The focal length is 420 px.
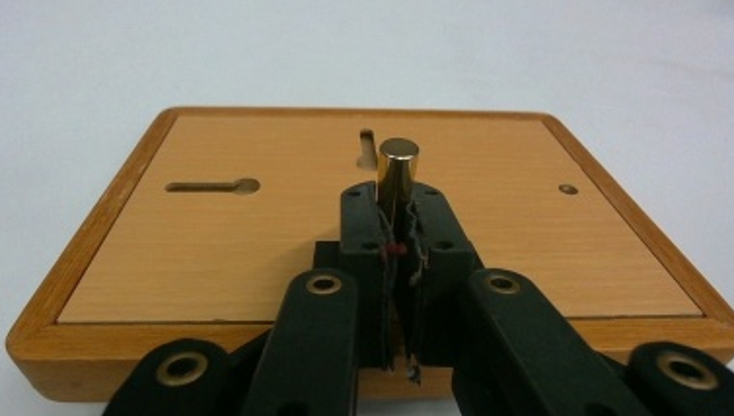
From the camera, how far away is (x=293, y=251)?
112mm

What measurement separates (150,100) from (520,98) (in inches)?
7.74

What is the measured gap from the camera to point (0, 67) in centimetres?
22.1

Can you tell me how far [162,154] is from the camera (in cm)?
15.2

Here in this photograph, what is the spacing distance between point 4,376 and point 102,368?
0.052 meters

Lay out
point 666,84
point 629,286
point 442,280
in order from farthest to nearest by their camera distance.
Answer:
point 666,84
point 629,286
point 442,280

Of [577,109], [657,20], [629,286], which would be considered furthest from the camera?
[657,20]

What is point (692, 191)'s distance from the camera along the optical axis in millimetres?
194

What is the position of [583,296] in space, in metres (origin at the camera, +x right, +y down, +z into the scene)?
(0.059, 0.024, 0.118)

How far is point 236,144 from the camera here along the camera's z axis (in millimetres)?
160

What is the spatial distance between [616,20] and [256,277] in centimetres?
32.9

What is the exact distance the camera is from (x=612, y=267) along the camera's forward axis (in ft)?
0.430

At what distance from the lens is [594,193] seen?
15.6 cm

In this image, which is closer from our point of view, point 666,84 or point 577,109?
point 577,109

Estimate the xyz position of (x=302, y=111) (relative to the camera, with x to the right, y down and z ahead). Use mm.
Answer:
(-28, -41, 179)

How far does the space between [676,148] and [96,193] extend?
0.884ft

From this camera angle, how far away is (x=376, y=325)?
0.077m

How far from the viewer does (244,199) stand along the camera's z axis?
0.140 metres

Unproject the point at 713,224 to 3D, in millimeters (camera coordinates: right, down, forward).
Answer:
(145, 7, 182)

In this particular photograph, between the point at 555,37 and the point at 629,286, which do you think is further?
the point at 555,37

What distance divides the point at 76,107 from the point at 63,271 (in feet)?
0.476

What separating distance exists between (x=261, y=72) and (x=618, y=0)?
28.4cm
